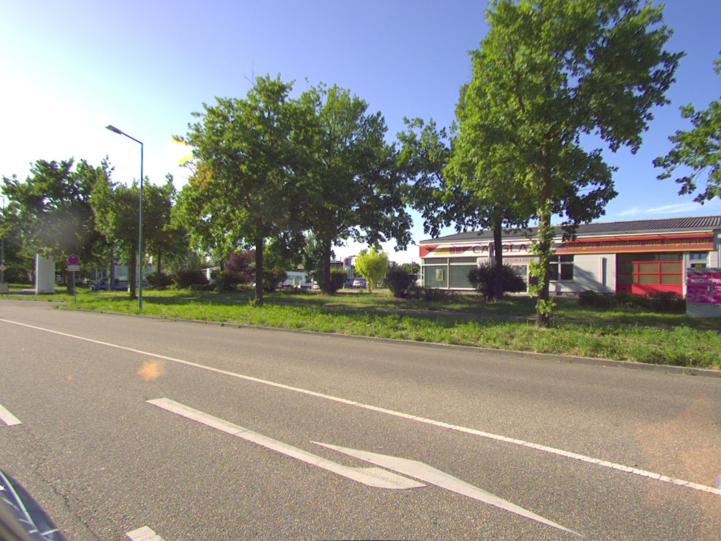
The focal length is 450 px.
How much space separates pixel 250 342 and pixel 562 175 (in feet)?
29.6

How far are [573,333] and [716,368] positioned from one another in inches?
104

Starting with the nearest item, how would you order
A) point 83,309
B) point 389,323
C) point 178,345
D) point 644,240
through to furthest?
1. point 178,345
2. point 389,323
3. point 83,309
4. point 644,240

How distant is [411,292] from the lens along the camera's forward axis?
26.2 meters

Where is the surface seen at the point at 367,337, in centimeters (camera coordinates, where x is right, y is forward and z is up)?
(22, 1257, -183)

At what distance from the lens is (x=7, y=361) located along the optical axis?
27.8ft

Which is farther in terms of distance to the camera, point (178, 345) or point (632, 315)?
point (632, 315)

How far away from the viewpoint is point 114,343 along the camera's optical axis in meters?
11.2

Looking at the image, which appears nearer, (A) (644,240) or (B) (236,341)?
(B) (236,341)

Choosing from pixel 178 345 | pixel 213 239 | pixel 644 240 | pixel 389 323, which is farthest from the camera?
pixel 644 240

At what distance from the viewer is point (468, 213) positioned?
1942 cm

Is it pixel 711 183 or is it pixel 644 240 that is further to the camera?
pixel 644 240

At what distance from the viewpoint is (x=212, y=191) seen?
54.0ft

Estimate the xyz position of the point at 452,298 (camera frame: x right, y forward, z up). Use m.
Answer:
(4.86, 23.64, -1.43)

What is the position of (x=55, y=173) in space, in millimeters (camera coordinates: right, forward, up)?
(-23274, 34878, 7172)

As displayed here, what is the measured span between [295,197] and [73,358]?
1002 centimetres

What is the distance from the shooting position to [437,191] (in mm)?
20547

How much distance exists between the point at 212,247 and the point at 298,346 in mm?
10660

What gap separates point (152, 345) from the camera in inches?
436

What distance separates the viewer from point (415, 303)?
77.3 ft

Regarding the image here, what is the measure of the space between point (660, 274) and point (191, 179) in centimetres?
2669

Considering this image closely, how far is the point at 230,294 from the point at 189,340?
25.6 m

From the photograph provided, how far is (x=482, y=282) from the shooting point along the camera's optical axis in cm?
2218
